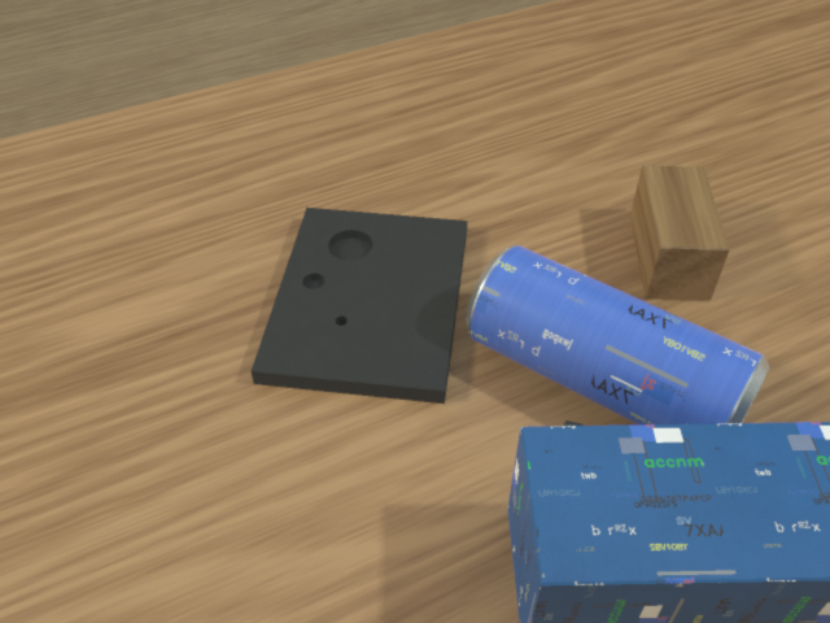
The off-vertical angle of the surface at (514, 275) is 74 deg.
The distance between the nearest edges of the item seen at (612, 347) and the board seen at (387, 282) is 0.9 centimeters.
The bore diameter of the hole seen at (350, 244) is 2.5 centimeters.
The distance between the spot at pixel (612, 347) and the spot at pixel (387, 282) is 13.4 centimeters.
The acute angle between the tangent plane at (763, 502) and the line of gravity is 90 deg.
